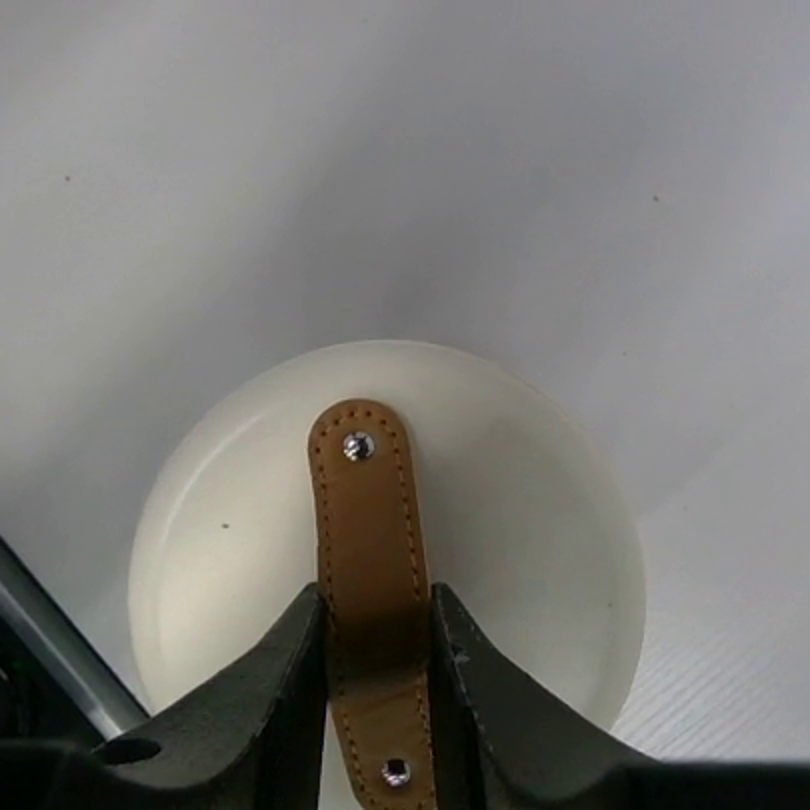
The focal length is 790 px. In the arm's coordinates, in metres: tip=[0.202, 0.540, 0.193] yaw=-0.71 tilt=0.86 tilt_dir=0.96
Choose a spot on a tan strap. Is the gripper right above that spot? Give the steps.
Tan strap: at (373, 569)
Where the gripper would land: (372, 593)
Error right in the picture ≈ 0.000 m
Error up in the picture ≈ 0.006 m
Picture right, in the arm's axes = (cos(yaw), sin(yaw)) = (cos(-0.71), sin(-0.71)) = (0.758, -0.652)
Picture up, in the arm's axes = (-sin(yaw), cos(yaw)) = (0.652, 0.758)
Move = error right × picture right + error up × picture up = 0.000 × (0.758, -0.652) + 0.006 × (0.652, 0.758) = (0.004, 0.005) m
Goal = tip + move = (0.202, 0.540) + (0.004, 0.005) = (0.206, 0.545) m
Distance to move = √(0.004² + 0.005²) = 0.006 m
Lined up (within 0.02 m)? 0.006 < 0.02, so yes
